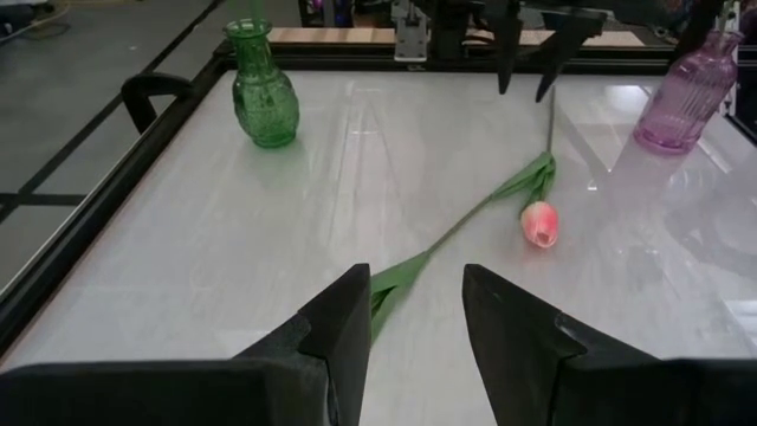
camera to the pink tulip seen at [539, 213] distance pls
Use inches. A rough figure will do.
13 in

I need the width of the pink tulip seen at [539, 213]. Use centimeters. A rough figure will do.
3 cm

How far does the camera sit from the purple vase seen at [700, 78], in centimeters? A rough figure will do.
40 cm

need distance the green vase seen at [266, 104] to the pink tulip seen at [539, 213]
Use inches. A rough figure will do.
12 in

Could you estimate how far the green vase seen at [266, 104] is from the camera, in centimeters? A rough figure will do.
43 cm

